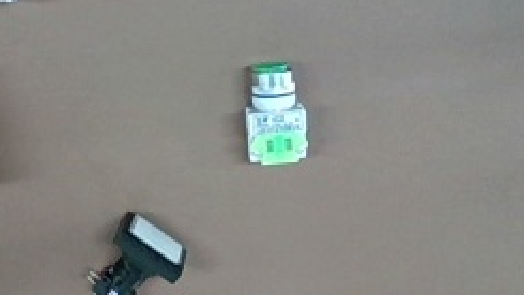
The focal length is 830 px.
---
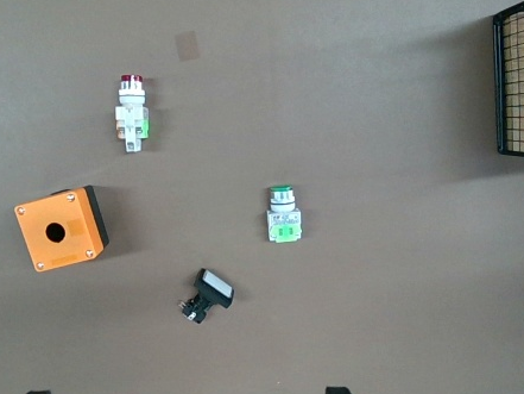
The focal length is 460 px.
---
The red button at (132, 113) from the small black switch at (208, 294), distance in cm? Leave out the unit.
22.5
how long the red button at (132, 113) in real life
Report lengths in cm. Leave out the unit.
8.3
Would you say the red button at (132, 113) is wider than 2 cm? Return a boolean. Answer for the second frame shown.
true
